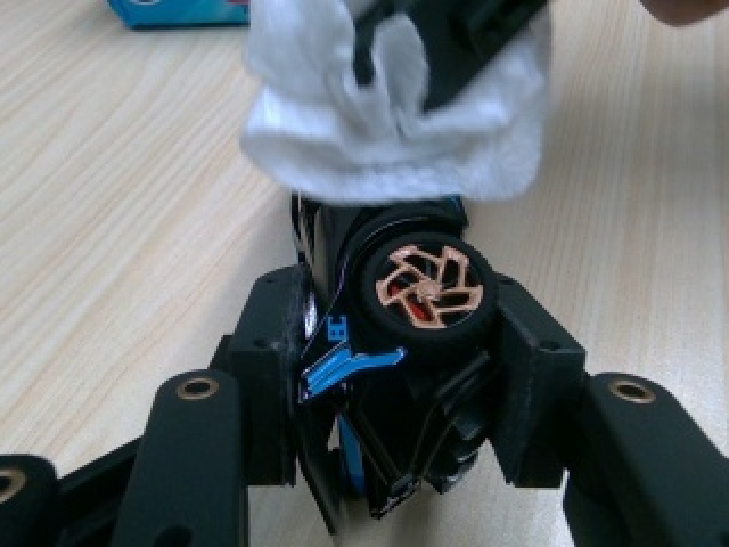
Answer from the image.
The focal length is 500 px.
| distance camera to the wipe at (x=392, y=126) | 3.5 inches |
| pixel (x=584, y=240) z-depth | 6.6 inches |
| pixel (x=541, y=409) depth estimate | 2.9 inches |
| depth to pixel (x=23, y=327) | 6.1 inches |
